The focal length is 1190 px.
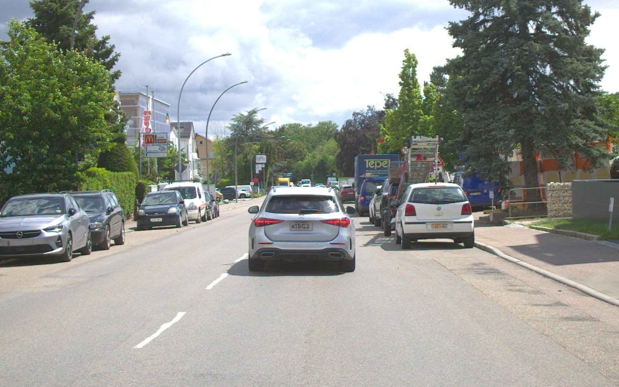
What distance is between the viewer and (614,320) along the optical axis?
1334 centimetres

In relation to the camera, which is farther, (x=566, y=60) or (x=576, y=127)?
(x=576, y=127)

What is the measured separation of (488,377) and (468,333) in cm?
288

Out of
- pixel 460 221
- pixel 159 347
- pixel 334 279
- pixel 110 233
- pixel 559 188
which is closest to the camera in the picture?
pixel 159 347

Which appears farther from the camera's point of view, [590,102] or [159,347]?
[590,102]

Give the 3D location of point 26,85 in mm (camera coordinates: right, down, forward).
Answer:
(-9794, -3698, 41377)

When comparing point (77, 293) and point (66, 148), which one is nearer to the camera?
point (77, 293)

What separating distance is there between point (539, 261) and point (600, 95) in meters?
21.5

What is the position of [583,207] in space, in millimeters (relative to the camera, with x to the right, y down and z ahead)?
(8468, 441, 36837)

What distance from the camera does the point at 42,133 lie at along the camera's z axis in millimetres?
41624

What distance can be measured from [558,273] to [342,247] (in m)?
3.61

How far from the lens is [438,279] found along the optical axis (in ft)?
62.0

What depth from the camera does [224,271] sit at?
2094 centimetres

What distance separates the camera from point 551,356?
10.6m

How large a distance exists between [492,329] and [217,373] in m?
3.89

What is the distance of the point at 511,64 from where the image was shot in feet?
133

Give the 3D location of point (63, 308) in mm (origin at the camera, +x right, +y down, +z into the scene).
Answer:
(-3122, 1454, 15155)

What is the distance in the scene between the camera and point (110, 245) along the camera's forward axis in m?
29.0

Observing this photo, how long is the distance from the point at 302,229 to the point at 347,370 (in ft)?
30.1

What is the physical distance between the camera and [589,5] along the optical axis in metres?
41.0

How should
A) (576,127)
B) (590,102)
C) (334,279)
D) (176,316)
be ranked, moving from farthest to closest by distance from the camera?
1. (576,127)
2. (590,102)
3. (334,279)
4. (176,316)

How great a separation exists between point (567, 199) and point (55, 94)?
18532 mm

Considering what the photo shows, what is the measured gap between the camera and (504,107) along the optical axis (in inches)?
1627
